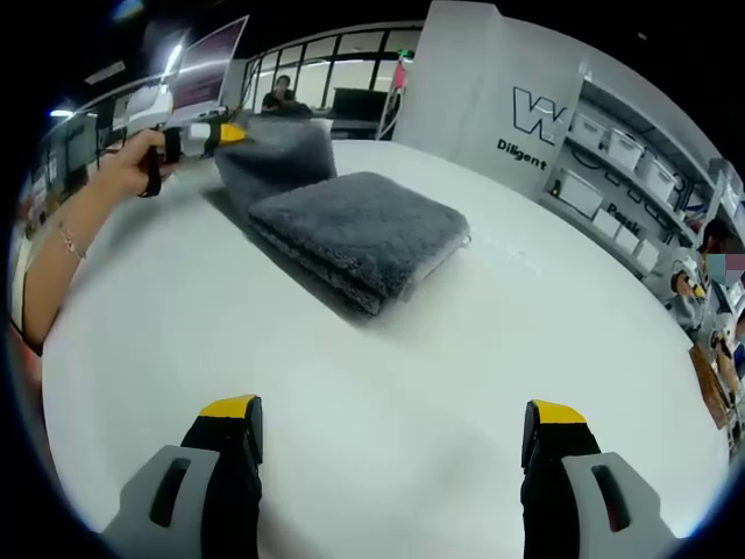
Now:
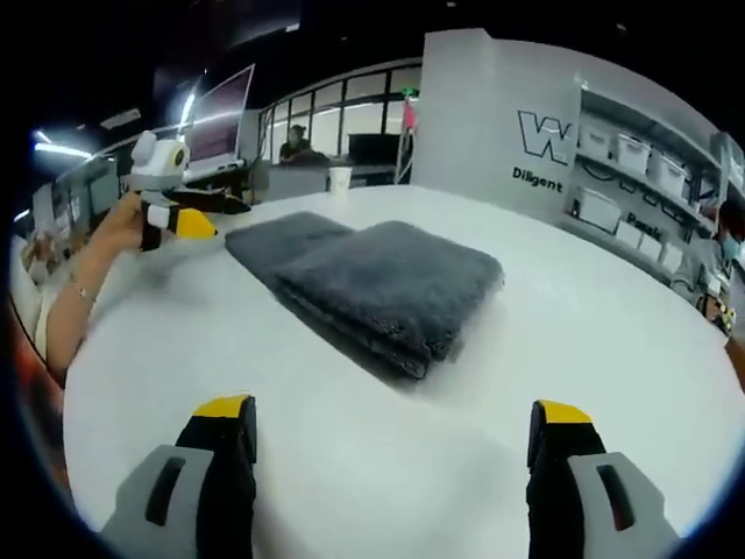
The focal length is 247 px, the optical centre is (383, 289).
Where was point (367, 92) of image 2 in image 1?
[360, 49]
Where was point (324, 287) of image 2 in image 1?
[292, 224]
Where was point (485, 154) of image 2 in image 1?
[473, 122]
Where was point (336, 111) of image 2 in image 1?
[326, 64]
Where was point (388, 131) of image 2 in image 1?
[376, 88]
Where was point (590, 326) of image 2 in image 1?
[551, 295]
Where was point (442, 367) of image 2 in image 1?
[396, 305]
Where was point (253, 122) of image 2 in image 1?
[239, 71]
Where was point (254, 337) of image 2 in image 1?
[223, 272]
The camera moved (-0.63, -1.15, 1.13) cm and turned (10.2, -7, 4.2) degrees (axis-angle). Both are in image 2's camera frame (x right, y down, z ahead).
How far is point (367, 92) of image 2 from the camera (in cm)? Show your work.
In image 1: (360, 49)
Lens distortion: too large to triangulate
Depth ≈ 318.0 cm
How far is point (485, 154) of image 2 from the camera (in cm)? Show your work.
In image 1: (473, 122)
Lens distortion: too large to triangulate
Depth ≈ 211.6 cm
